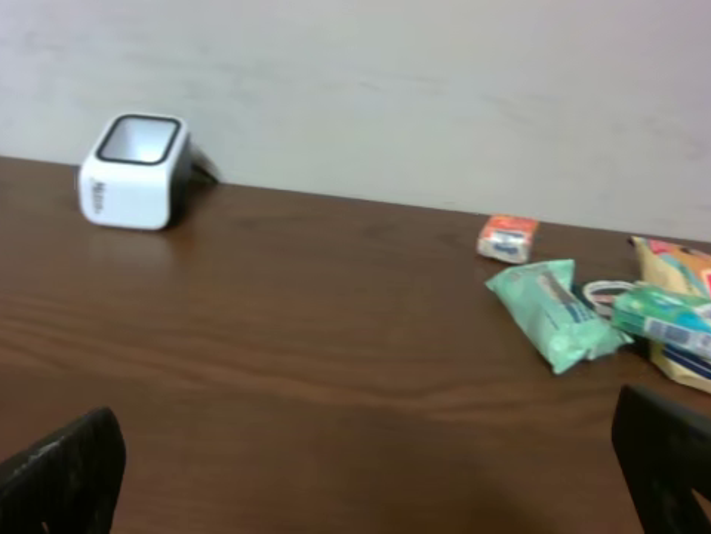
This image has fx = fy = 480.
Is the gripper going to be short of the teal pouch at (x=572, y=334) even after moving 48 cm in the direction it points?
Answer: no
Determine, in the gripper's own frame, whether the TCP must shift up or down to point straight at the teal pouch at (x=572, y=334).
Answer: down
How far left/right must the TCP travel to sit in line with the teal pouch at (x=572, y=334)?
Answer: 0.163 m to the right
